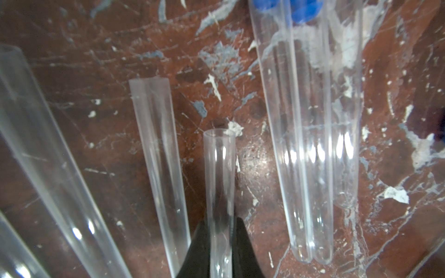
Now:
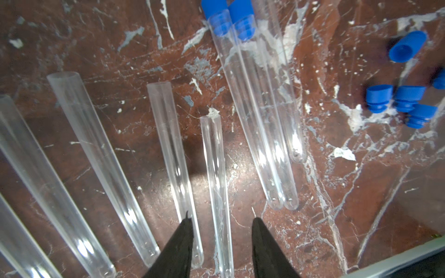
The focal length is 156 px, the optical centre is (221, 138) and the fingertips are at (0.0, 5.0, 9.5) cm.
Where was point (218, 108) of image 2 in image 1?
[243, 122]
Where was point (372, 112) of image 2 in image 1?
[444, 145]
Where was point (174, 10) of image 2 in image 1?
out of view
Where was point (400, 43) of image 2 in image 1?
out of view
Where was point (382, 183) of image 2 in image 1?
[432, 231]
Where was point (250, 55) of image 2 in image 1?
[302, 47]
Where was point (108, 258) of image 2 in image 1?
out of view
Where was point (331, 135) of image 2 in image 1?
[386, 171]
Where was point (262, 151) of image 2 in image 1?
[295, 186]
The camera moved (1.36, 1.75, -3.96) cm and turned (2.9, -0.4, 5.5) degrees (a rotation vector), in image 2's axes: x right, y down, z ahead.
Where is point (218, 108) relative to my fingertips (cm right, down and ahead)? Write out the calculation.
In image 1: (243, 122)
Lens distortion: small
Without the rotation = (243, 122) rotated by (-2.9, 0.4, -5.5) degrees = (243, 128)
Parallax in x = 243 − 218 = 25 px
Pixels from centre = 243 − 221 = 22 px
Depth = (focal length × move right − pixels from centre × move ahead) / parallax = (156 × 1.36 − 22 × (-3.96)) / 25 = (212.16 − (-87.12)) / 25 = 299.28 / 25 = 12.0 cm
Right of the camera = (x − centre x) × depth / focal length = (218 − 221) × 12.0 / 156 = -0.2 cm
Down from the camera = (y − centre y) × depth / focal length = (108 − 138) × 12.0 / 156 = -2.3 cm
From the fingertips = (right, down, depth) − fingertips = (-0.2, -2.3, 12.0) − (0.0, 5.0, 9.5) = (-0.2, -7.3, 2.5) cm
Between the fingers? no
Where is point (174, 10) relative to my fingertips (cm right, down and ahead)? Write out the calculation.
In image 1: out of view, so can't triangulate
Depth by eye ≈ 10.4 cm
Right of the camera ≈ -3.2 cm
Down from the camera ≈ -8.0 cm
From the fingertips = (right, down, depth) − fingertips = (-3.2, -8.0, 10.4) − (0.0, 5.0, 9.5) = (-3.2, -13.0, 0.9) cm
Between the fingers? no
